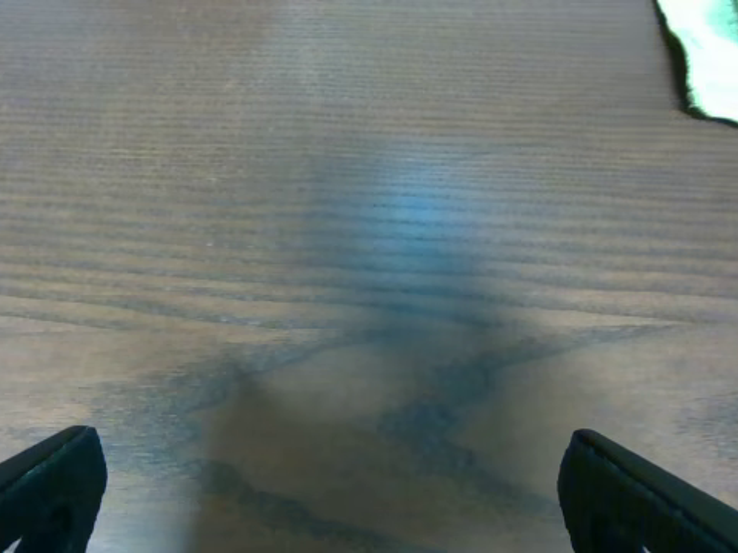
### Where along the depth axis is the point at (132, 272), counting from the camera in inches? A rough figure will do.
7in

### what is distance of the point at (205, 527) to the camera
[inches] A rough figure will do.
6in

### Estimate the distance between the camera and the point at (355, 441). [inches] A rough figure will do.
6in

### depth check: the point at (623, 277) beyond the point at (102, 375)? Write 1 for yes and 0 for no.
1

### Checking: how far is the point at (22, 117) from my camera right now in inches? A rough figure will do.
8in

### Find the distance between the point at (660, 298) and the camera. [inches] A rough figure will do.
8in

